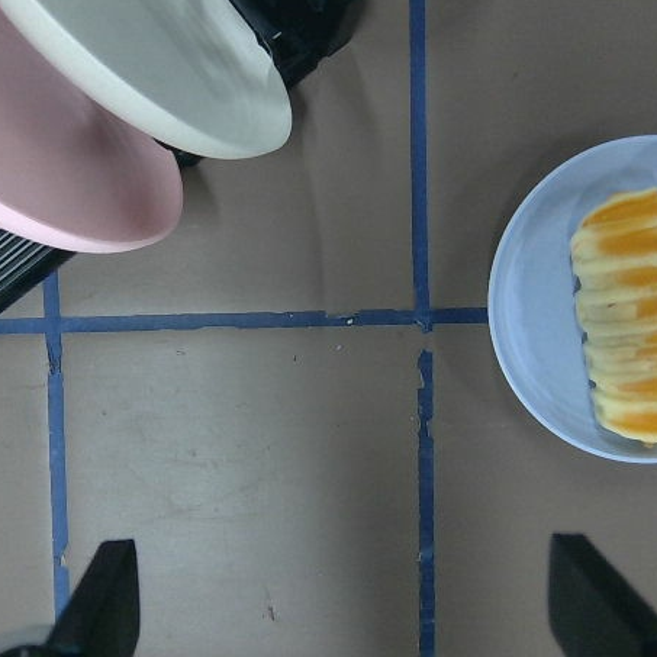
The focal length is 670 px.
Q: Along the direction of approach, how far does the plate near (530, 296) lie ahead of the tips? Answer in centimetres.
A: 27.2 cm
Q: What does the arm have to do, in the gripper's frame, to bring its fingertips to the bread near (640, 318)? Answer in centimetres.
A: Right: 19.3 cm, up: 2.9 cm, forward: 23.1 cm
Q: For alignment with the plate near (530, 296), how much vertical motion in the tool frame does the gripper need? Answer in centimetres.
A: Up: 3.8 cm
